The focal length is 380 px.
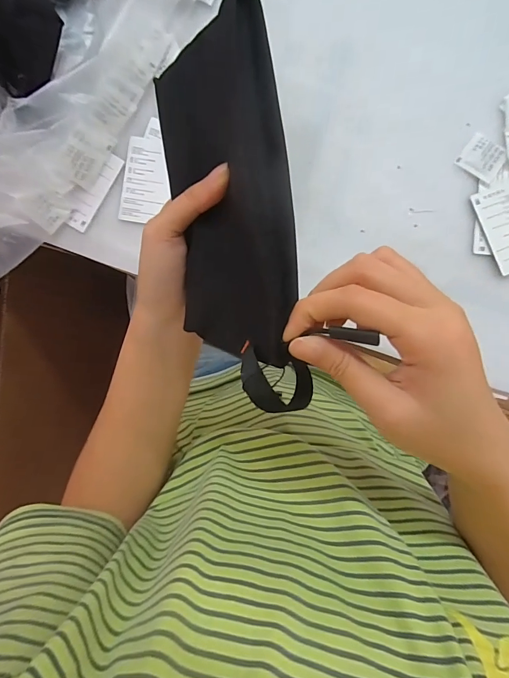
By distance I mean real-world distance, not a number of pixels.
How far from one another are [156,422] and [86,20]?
0.408 m

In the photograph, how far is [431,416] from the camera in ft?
0.557

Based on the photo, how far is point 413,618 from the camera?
205 mm

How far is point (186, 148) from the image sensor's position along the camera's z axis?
22.2 centimetres

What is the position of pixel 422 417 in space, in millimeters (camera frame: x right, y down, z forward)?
(75, 35, 171)

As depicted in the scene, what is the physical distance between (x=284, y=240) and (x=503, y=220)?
1.034ft

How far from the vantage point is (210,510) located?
0.249 m

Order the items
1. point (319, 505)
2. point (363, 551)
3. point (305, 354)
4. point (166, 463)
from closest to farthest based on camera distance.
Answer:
point (305, 354), point (363, 551), point (319, 505), point (166, 463)

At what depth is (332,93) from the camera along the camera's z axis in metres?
0.391

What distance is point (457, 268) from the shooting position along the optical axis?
390 millimetres

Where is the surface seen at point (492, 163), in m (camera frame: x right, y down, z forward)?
(0.245, -0.181, 0.376)

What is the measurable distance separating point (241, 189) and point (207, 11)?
314 mm

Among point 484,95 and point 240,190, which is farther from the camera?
point 484,95

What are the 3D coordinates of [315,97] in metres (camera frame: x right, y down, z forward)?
(0.066, -0.261, 0.391)

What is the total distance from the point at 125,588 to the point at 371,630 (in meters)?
0.133

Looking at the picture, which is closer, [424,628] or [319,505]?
[424,628]

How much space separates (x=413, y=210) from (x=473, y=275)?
0.307 ft

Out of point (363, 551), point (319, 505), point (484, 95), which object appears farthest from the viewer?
point (484, 95)

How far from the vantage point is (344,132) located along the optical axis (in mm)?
393

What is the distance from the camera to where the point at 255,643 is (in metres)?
0.185

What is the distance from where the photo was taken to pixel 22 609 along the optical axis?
0.199 metres

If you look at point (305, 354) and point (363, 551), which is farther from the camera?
point (363, 551)

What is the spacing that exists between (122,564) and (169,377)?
0.116 m
